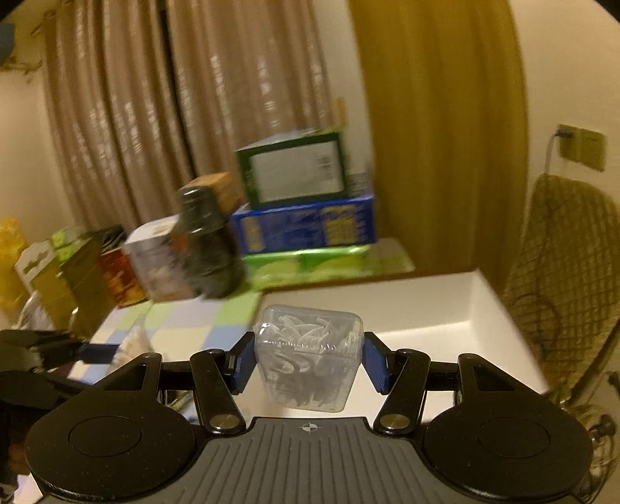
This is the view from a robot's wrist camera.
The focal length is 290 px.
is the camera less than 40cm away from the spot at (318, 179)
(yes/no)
No
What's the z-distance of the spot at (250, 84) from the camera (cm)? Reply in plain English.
The spot at (250, 84) sits 123.4cm from the camera.
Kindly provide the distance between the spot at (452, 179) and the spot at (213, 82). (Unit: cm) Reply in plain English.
The spot at (452, 179) and the spot at (213, 82) sit about 125.2cm from each other.
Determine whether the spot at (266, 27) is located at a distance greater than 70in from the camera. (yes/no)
No
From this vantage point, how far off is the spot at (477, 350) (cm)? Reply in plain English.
Along the camera's viewing axis, the spot at (477, 350) is 38.6cm out.
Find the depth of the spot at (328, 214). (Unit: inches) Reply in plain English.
The camera sees the spot at (328, 214) at a depth of 20.6in.
